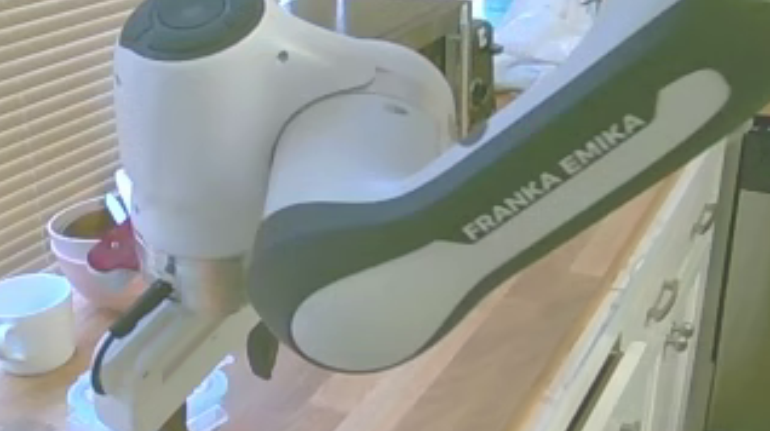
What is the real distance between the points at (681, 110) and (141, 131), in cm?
24.8
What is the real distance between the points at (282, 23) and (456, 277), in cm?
15.3
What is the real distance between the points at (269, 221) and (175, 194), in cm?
6.8
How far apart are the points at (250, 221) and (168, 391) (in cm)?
13.3
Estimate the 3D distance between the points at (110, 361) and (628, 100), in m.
0.318
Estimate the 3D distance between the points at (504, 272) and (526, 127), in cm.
6.9
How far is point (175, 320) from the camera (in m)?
0.562
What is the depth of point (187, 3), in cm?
46.6
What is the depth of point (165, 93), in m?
0.450
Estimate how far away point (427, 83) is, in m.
0.491
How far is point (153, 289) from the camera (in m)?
0.554
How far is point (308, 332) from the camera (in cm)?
43.3
